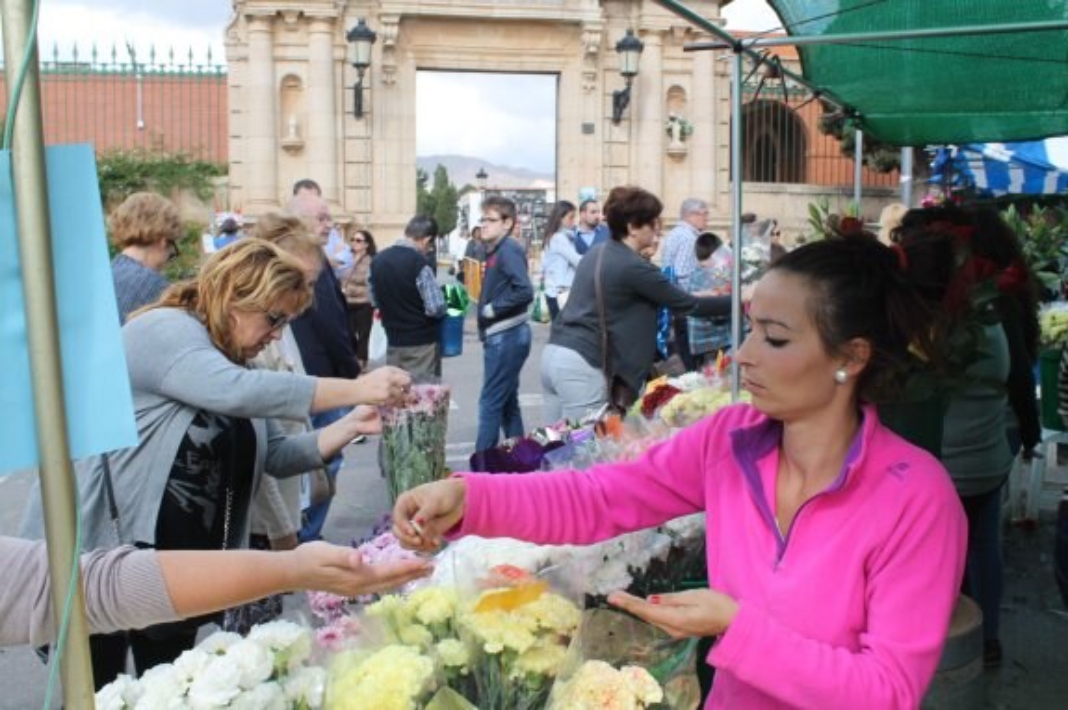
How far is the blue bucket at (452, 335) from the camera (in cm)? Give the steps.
Opposite edges: (453, 314), (450, 357)
Physical size ~ 30.2 cm
Size in pixels = sqrt((453 - 450)**2 + (357 - 314)**2) = 43 px
Focal length ~ 1080 px
Distance = focal length * physical size / size in pixels = 1080 * 30.2 / 43 = 758.5 cm
